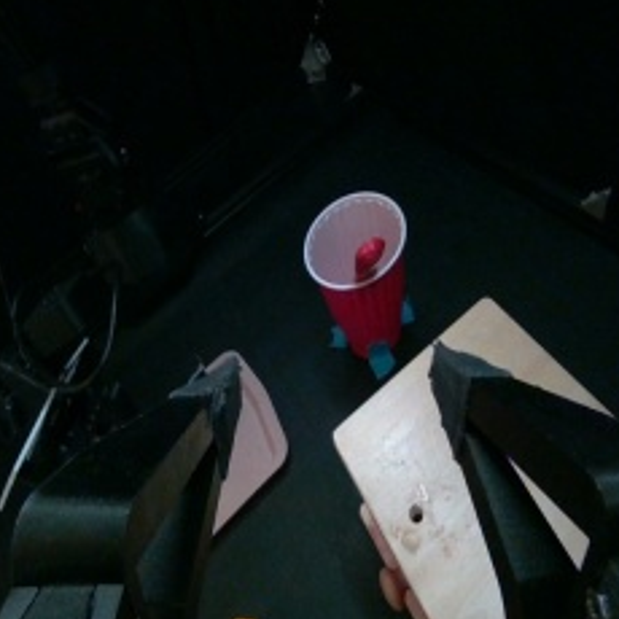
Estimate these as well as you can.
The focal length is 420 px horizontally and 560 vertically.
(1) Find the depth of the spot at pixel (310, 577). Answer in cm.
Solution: 40.1 centimetres.
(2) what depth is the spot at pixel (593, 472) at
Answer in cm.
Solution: 7.3 centimetres.
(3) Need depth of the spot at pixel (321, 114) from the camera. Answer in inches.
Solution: 32.7 inches.
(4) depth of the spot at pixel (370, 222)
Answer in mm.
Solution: 488 millimetres.
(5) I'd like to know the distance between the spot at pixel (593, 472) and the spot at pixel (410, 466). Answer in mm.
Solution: 252 millimetres.
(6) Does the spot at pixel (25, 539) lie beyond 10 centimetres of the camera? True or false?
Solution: False.
